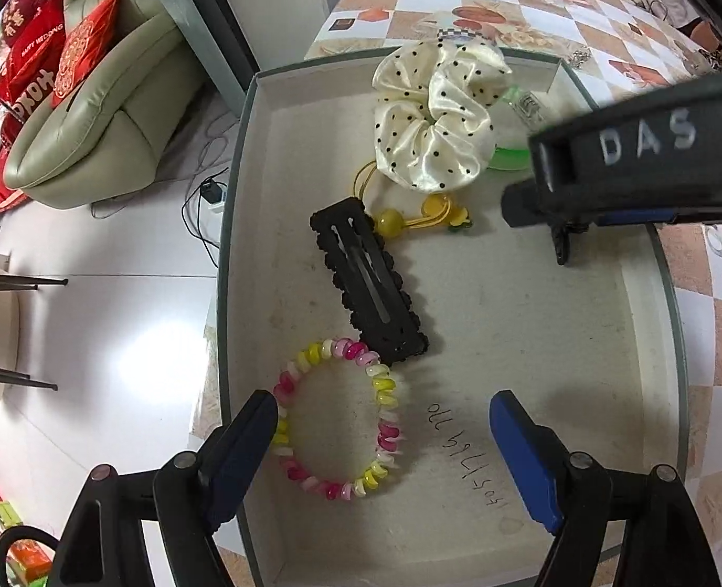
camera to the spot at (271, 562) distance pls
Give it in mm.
About 108 millimetres.

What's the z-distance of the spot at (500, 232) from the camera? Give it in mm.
About 152 millimetres.

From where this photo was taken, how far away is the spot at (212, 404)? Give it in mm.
About 157 millimetres.

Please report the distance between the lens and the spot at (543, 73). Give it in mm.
About 162 millimetres.

